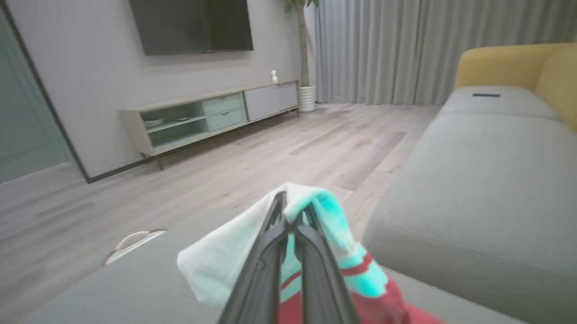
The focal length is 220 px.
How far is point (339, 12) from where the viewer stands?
316.6 cm

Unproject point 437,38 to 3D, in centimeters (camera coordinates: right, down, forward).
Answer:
(183.1, -175.2, 266.4)

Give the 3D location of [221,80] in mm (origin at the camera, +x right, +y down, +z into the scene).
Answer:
(-737, -1084, 2410)

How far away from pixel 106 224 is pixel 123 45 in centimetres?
139.7

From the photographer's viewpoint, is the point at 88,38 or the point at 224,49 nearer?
the point at 88,38

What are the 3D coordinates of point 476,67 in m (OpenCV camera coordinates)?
(1.709, -1.027, 1.954)

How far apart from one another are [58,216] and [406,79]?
12.681 ft

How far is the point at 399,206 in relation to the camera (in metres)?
0.519

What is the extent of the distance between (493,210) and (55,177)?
9.709 ft

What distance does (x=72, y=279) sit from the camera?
862mm

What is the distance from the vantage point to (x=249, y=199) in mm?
1269

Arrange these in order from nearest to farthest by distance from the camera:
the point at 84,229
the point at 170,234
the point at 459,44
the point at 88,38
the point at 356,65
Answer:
the point at 170,234, the point at 84,229, the point at 88,38, the point at 459,44, the point at 356,65

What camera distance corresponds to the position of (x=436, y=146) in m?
0.776

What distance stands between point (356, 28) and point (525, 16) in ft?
6.131

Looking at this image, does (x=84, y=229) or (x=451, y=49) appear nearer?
(x=84, y=229)

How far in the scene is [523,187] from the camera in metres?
0.485

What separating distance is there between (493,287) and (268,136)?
219.7 centimetres

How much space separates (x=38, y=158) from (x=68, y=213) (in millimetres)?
1386

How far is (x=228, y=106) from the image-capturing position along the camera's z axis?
7.094 ft

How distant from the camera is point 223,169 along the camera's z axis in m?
1.704

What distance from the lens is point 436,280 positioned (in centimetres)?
43.1

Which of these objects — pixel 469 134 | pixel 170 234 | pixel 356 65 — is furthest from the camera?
pixel 356 65

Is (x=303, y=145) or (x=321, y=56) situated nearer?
(x=303, y=145)
